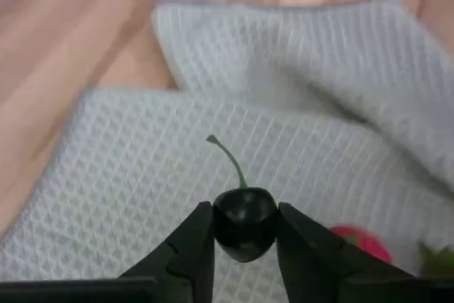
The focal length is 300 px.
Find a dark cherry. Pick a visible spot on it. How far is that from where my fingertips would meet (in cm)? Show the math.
Where the fingertips would meet: at (251, 215), depth: about 10.9 cm
Dark cherry: at (244, 221), depth: about 10.0 cm
Ahead = object depth - fingertip depth = 10.0 - 10.9 = -0.9 cm
Right of the fingertips: about -0.3 cm
Down from the fingertips: about 0.1 cm
Total distance = sqrt(ahead^2 + right^2 + down^2) = sqrt((-0.9)^2 + (-0.3)^2 + 0.1^2) = 1.0 cm
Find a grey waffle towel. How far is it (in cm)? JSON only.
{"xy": [114, 166], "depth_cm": 16.2}
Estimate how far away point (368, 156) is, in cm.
16.1
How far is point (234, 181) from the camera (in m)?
0.159
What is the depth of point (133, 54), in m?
0.210
